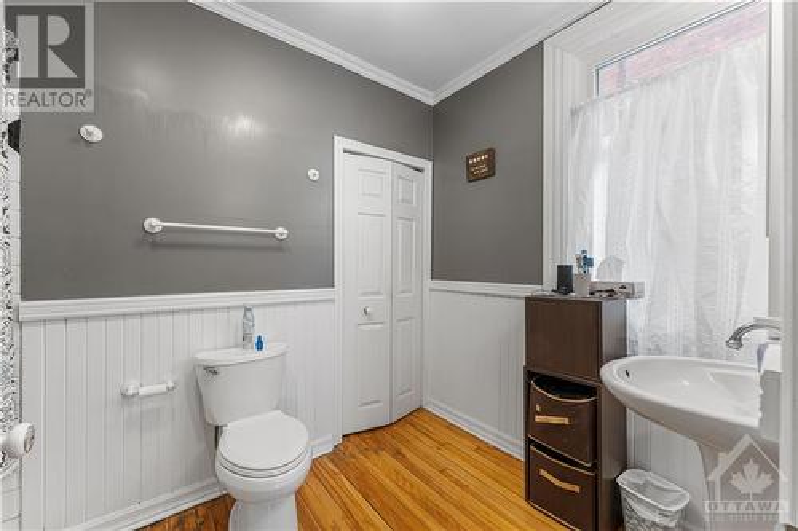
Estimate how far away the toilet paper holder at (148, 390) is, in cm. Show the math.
Opposite edges: (120, 390), (175, 387)
True size ≈ 25.1 cm
Size in the image = √((175 - 120)² + (390 - 387)²) = 55 px
Focal length ≈ 340 px
Depth = focal length · true size / size in the image = 340 · 25.1 / 55 = 155.2 cm
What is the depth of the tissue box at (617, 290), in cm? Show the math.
Opposite edges: (589, 288), (645, 290)
True size ≈ 26.1 cm
Size in the image = √((645 - 589)² + (290 - 288)²) = 56 px
Depth = focal length · true size / size in the image = 340 · 26.1 / 56 = 158.5 cm
